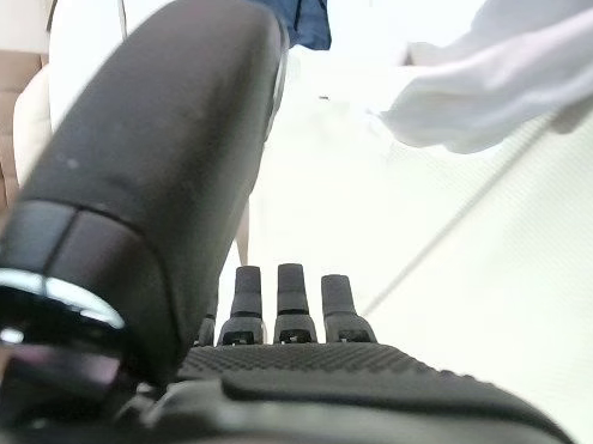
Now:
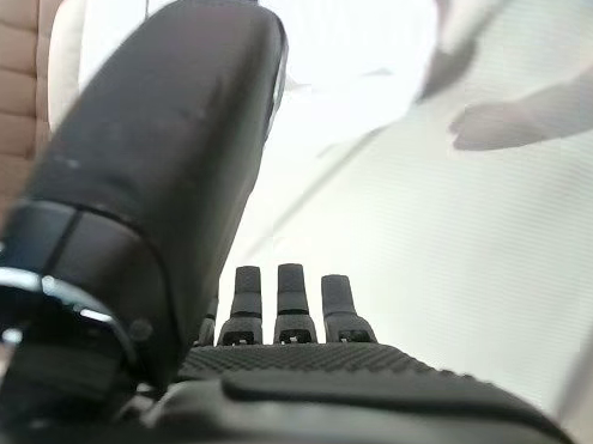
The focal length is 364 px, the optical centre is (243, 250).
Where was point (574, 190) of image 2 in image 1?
out of view
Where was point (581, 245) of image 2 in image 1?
out of view
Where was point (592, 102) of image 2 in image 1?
out of view
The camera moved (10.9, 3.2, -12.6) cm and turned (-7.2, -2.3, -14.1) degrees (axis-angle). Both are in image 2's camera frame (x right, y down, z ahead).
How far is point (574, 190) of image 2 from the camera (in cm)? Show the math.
Same point in image 1: out of view, so can't triangulate
Depth: about 27.9 cm
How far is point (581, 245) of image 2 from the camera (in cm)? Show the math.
Same point in image 1: out of view, so can't triangulate
Depth: about 28.2 cm
